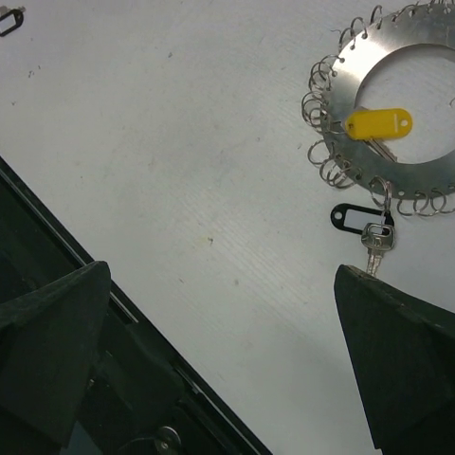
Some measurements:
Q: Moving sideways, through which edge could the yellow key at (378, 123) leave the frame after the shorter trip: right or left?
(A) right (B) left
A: A
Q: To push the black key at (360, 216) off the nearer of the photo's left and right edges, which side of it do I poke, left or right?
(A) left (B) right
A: A
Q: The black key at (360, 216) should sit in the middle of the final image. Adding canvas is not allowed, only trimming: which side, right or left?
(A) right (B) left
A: B
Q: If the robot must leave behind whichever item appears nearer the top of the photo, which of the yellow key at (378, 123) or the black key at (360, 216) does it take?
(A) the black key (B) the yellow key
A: A
